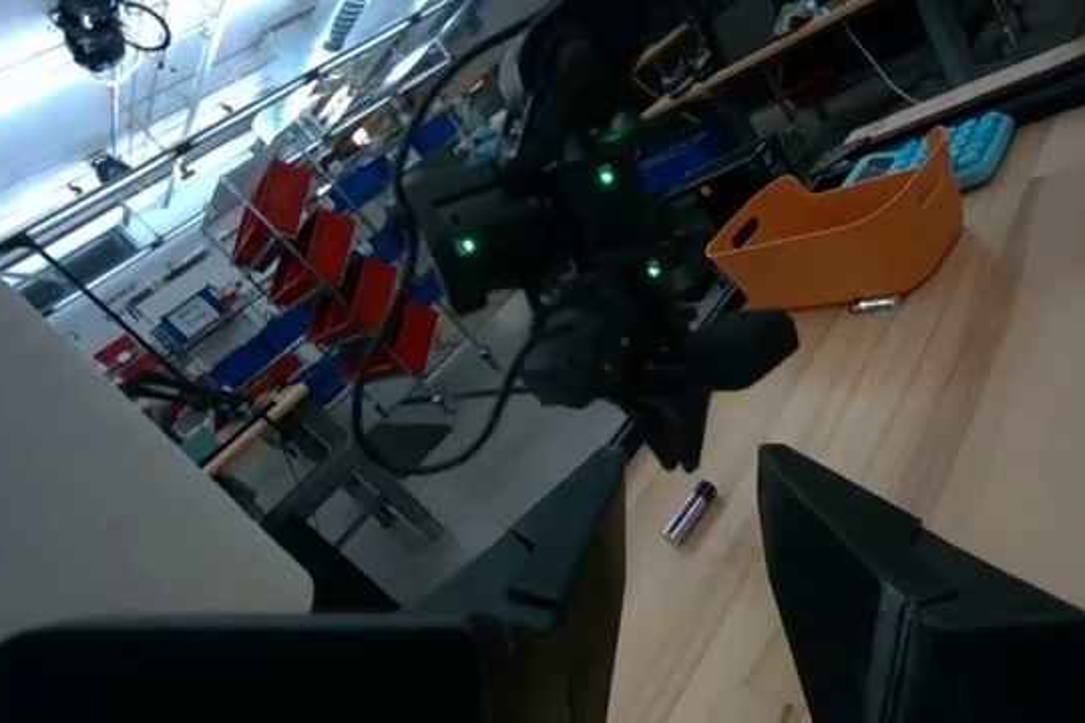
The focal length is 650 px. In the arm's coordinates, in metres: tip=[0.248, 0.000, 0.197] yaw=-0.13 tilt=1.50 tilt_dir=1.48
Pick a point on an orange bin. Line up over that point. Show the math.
Orange bin: pixel (846, 244)
Where the gripper would land: below the picture
Offset right in the picture ~ 0.106 m
Offset up in the picture ~ 0.401 m
Picture right, in the arm's axes = (cos(yaw), sin(yaw)) = (cos(-0.13), sin(-0.13)) = (0.992, -0.130)
Picture up, in the arm's axes = (-sin(yaw), cos(yaw)) = (0.130, 0.992)
Move = offset right * picture right + offset up * picture up = 0.106 * (0.992, -0.130) + 0.401 * (0.130, 0.992) = (0.157, 0.384) m
Target = tip + move = (0.248, 0.000) + (0.157, 0.384) = (0.405, 0.384) m
Distance to move = sqrt(0.157**2 + 0.384**2) = 0.415 m
Already lined up (within 0.02 m)? 0.415 >= 0.02, so no
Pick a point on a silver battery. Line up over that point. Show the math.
Silver battery: pixel (682, 525)
Where the gripper would land: below the picture
Offset right in the picture ~ -0.088 m
Offset up in the picture ~ 0.267 m
Picture right, in the arm's axes = (cos(yaw), sin(yaw)) = (cos(-0.13), sin(-0.13)) = (0.992, -0.130)
Picture up, in the arm's axes = (-sin(yaw), cos(yaw)) = (0.130, 0.992)
Move = offset right * picture right + offset up * picture up = -0.088 * (0.992, -0.130) + 0.267 * (0.130, 0.992) = (-0.053, 0.276) m
Target = tip + move = (0.248, 0.000) + (-0.053, 0.276) = (0.195, 0.276) m
Distance to move = sqrt((-0.053)**2 + 0.276**2) = 0.281 m
Already lined up (within 0.02 m)? 0.281 >= 0.02, so no
